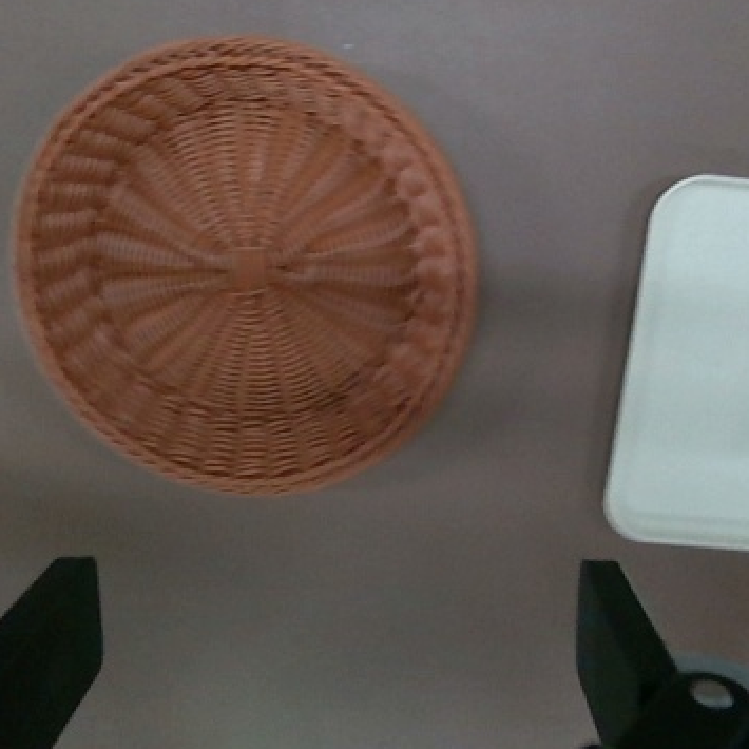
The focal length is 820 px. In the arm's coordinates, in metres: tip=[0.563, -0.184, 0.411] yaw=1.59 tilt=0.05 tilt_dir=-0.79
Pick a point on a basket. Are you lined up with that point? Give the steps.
Basket: at (247, 262)
Going straight down, the gripper lands at: (405, 270)
Error right in the picture ≈ -0.106 m
Error up in the picture ≈ 0.005 m
Picture right, in the arm's axes = (cos(yaw), sin(yaw)) = (cos(1.59), sin(1.59)) = (-0.019, 1.000)
Picture up, in the arm's axes = (-sin(yaw), cos(yaw)) = (-1.000, -0.019)
Move = error right × picture right + error up × picture up = -0.106 × (-0.019, 1.000) + 0.005 × (-1.000, -0.019) = (-0.003, -0.106) m
Goal = tip + move = (0.563, -0.184) + (-0.003, -0.106) = (0.560, -0.290) m
Length of the move = √((-0.003)² + (-0.106)²) = 0.106 m
Lined up (within 0.02 m)? 0.106 ≥ 0.02, so no
